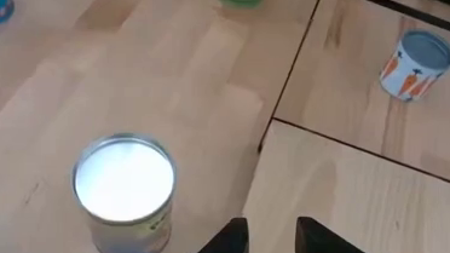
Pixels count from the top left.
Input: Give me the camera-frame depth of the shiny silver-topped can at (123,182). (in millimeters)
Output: 259 mm
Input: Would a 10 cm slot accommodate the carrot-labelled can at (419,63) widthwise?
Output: Yes
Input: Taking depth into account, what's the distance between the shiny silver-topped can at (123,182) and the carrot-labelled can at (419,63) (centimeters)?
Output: 35.1 cm
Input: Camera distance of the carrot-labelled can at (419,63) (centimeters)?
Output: 43.3 cm
